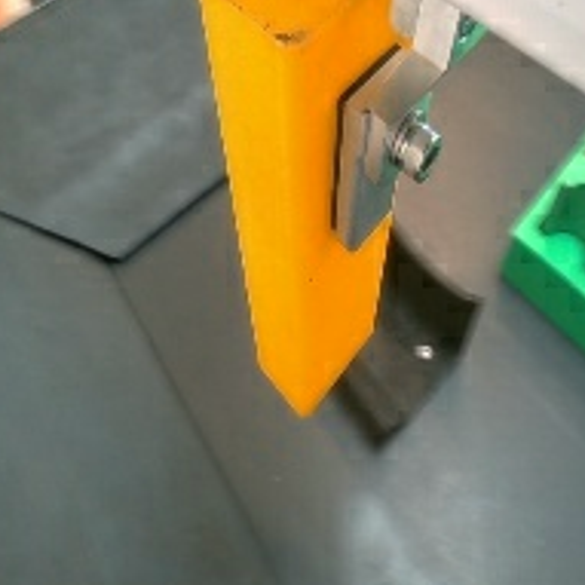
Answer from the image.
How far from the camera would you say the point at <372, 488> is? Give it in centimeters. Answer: 40.4
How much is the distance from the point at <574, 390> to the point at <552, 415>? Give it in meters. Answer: 0.029
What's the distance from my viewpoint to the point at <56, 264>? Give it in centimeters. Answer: 46.5
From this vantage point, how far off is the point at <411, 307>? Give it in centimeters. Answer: 46.2
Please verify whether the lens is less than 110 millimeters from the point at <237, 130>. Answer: no
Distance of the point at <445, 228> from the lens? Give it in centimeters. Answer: 50.6
